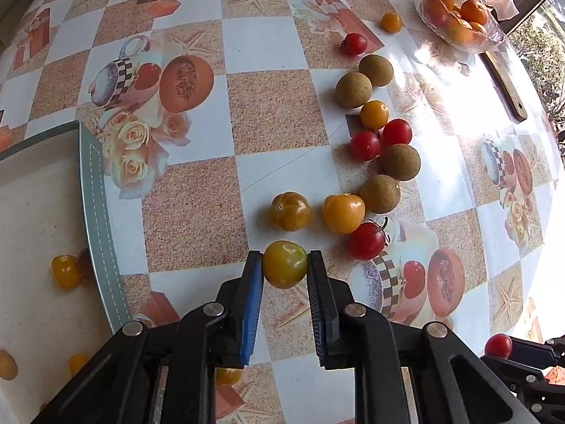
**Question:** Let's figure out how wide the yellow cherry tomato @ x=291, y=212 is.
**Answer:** 2.4 centimetres.

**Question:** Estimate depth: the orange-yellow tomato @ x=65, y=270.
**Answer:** 11.3 centimetres.

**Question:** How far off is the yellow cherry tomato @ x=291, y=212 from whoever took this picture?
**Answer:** 14.5 centimetres.

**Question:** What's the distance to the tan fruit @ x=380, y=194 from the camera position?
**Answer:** 15.2 centimetres.

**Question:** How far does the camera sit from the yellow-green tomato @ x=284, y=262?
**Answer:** 11.3 centimetres.

